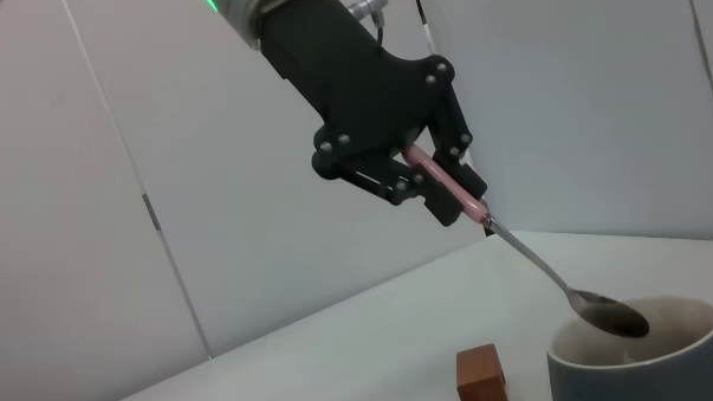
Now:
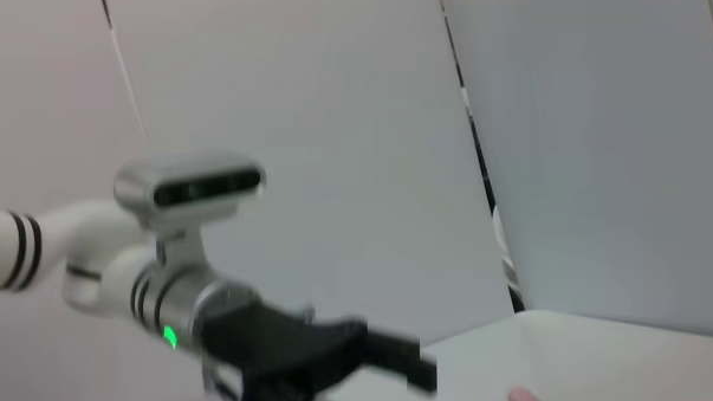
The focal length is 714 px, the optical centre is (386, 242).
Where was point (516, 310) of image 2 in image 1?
[486, 234]
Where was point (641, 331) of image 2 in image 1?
[608, 240]
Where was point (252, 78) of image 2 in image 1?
[201, 13]
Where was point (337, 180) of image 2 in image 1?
[298, 114]
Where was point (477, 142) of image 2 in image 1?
hidden
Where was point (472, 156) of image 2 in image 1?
hidden
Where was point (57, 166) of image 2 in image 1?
[8, 117]
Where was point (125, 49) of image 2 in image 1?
out of view
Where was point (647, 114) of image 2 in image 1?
[604, 20]
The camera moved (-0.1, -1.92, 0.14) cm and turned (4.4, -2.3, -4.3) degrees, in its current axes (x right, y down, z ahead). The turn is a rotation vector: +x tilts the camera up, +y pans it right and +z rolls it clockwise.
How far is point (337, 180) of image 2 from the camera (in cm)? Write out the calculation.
Match in image 1: (298, 114)
Lens distortion: small
With the camera's turn undone = (298, 114) rotated by (-4.4, 2.3, 4.3) degrees = (335, 165)
Parallax in y = 165 - 180 = -15 px
Pixels from centre = 165 - 242 = -77 px
Depth = (focal length * move down - pixels from centre * move ahead) / parallax = (714 * (-1.92) - (-77) * 0.14) / (-15) = (-1370.88 - (-10.78)) / (-15) = -1360.1 / (-15) = 90.7 cm
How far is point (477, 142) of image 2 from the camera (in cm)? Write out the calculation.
Match in image 1: hidden, so can't triangulate
Estimated depth: about 98.9 cm
